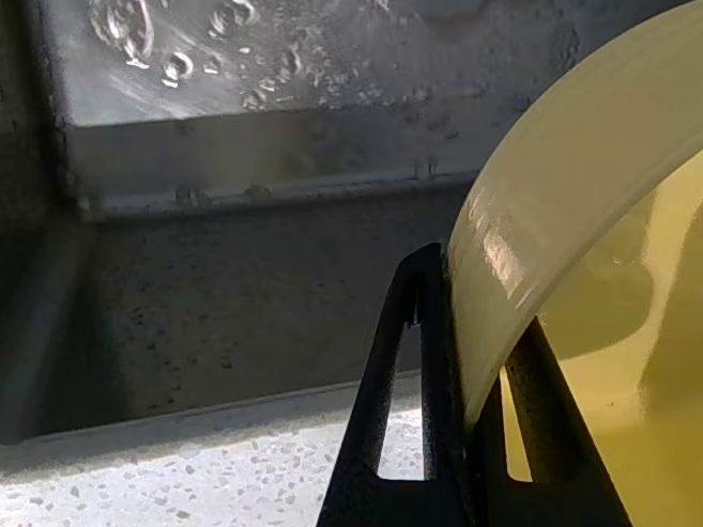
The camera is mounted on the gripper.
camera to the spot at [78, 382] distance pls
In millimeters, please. 245 mm.
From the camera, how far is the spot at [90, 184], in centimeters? 37.1 cm.
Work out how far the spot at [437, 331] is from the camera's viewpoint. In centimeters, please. 10.4 cm.
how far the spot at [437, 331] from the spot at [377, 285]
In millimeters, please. 213 mm.
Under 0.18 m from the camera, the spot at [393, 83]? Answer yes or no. No.
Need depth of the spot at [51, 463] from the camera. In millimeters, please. 206 mm.
